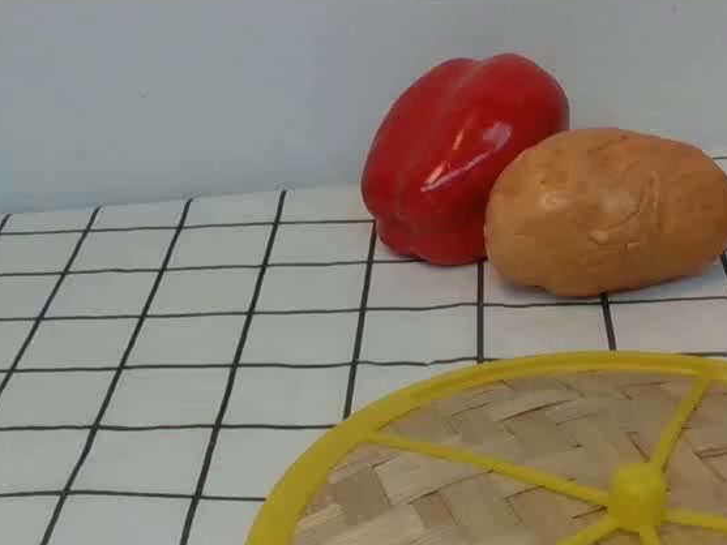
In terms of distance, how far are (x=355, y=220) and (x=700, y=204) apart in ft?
0.53

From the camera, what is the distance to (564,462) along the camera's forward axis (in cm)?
34.9

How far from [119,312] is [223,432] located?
107 millimetres

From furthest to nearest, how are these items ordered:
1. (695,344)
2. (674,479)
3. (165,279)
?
1. (165,279)
2. (695,344)
3. (674,479)

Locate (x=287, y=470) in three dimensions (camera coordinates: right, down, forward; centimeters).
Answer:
(-2.4, 6.5, 38.1)

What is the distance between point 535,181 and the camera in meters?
0.46

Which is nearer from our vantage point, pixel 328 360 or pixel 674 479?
pixel 674 479

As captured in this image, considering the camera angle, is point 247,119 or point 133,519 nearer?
point 133,519

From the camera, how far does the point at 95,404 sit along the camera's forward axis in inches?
17.44

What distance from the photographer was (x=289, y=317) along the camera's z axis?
19.12 inches

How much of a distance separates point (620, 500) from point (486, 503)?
0.04 m

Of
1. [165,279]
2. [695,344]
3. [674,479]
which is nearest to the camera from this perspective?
[674,479]

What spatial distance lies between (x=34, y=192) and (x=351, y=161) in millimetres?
167

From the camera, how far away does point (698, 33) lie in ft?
1.83

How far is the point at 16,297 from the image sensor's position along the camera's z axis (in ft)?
1.70

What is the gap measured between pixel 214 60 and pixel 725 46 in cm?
23.2

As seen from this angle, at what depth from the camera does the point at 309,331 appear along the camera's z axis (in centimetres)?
47.4

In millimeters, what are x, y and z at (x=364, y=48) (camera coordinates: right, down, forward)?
(0, -104, 564)

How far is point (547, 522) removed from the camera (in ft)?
1.06

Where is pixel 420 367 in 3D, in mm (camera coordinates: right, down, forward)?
(21, 36, 445)

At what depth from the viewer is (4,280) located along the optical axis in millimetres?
535

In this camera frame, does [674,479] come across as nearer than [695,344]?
Yes

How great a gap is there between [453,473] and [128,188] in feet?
1.02
